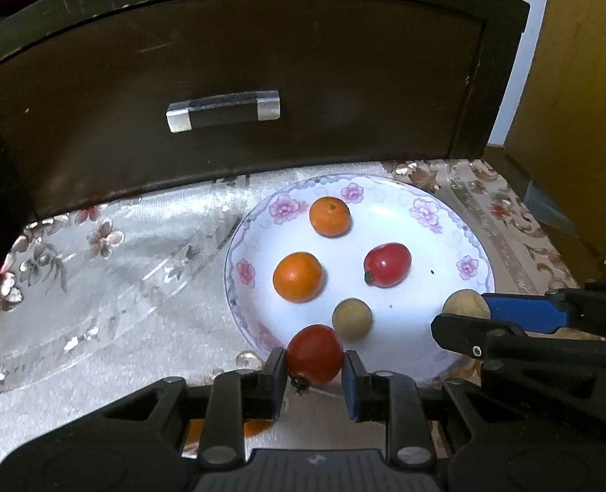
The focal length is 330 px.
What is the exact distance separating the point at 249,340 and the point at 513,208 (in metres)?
0.296

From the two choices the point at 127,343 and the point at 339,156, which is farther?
the point at 339,156

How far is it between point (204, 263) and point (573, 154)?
783 millimetres

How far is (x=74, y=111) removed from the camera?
215 mm

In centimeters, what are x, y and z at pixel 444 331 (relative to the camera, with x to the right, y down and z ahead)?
(6.7, 3.9, 14.2)

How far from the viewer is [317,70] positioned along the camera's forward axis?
24.3cm

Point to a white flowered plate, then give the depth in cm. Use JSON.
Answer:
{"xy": [420, 212], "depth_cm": 25.5}

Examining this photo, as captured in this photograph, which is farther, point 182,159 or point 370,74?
point 182,159

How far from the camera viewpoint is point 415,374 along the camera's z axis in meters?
0.171

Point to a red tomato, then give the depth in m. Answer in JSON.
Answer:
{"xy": [315, 353], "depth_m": 0.137}

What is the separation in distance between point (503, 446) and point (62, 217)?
1.223ft

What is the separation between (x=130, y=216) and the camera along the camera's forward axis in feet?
0.908

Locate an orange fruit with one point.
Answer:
[255, 427]

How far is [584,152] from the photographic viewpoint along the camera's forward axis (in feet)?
1.669

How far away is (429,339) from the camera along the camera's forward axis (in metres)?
0.199

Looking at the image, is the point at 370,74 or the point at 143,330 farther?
the point at 370,74

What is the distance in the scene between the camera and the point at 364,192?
27.0 cm

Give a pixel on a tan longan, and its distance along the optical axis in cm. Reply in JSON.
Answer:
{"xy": [352, 319], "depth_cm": 19.1}

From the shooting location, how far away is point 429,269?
0.235 meters

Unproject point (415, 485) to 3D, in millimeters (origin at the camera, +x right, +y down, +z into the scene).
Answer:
(20, 43, 46)

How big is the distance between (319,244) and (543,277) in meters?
0.204
